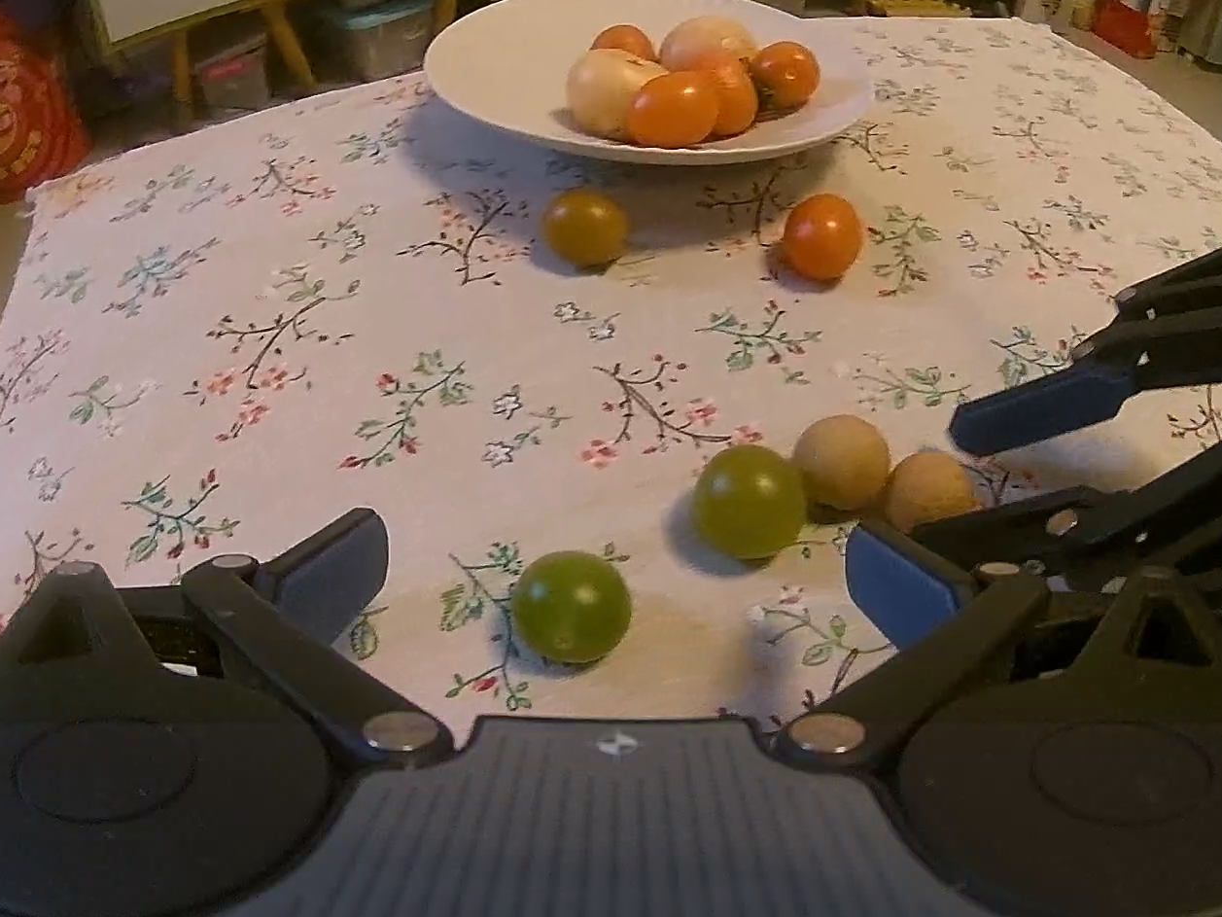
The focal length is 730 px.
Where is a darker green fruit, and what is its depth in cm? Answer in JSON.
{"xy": [572, 606], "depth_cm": 15.6}
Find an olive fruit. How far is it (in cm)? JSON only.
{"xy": [584, 227], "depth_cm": 26.0}
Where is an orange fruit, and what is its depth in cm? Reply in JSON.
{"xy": [821, 234], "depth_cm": 25.7}
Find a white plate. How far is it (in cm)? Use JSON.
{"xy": [493, 58], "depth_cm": 33.9}
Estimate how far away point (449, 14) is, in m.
1.072
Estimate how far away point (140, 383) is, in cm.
22.0
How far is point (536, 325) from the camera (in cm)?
24.8
